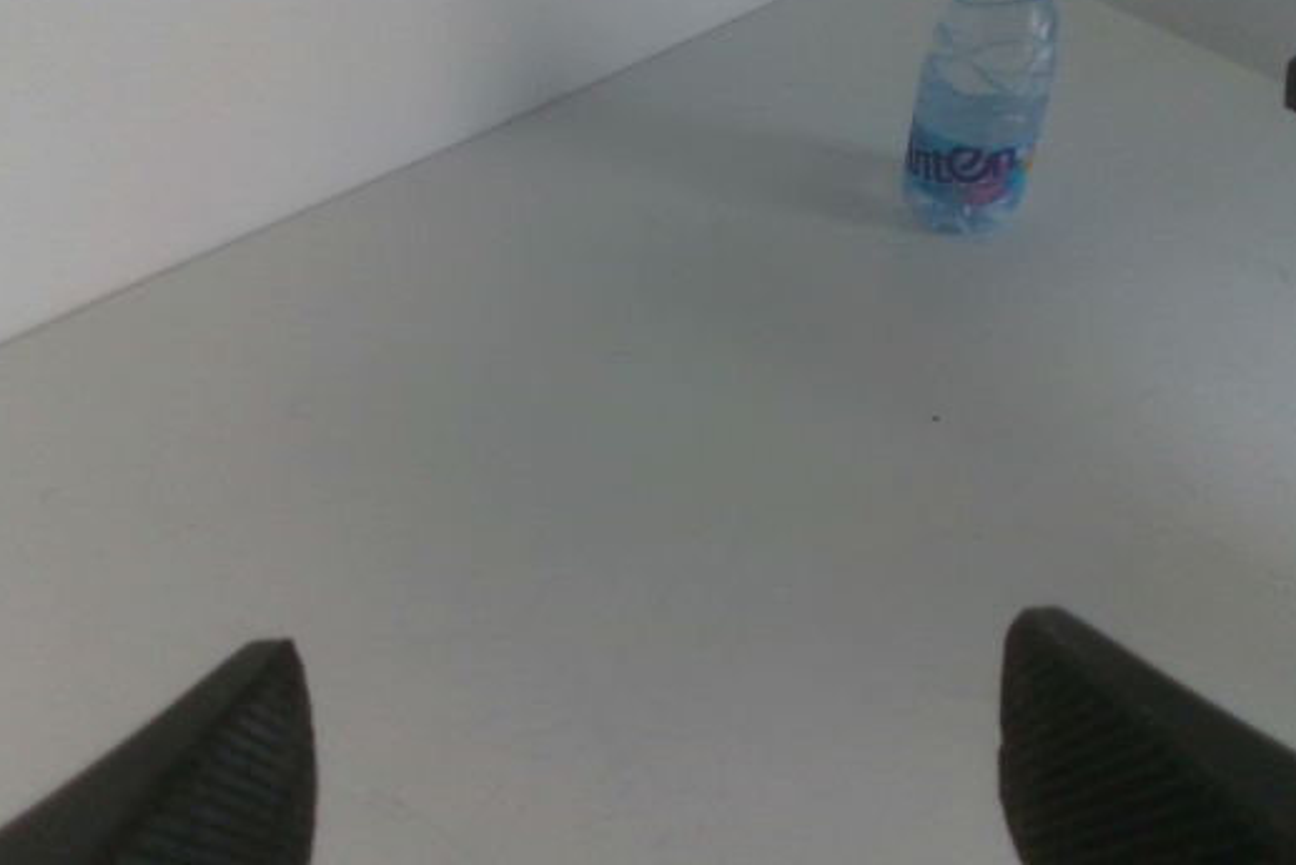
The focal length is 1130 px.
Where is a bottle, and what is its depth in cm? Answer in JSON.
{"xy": [991, 58], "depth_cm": 53.2}
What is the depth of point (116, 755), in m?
0.09
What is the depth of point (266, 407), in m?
0.55
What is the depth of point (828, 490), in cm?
49.8
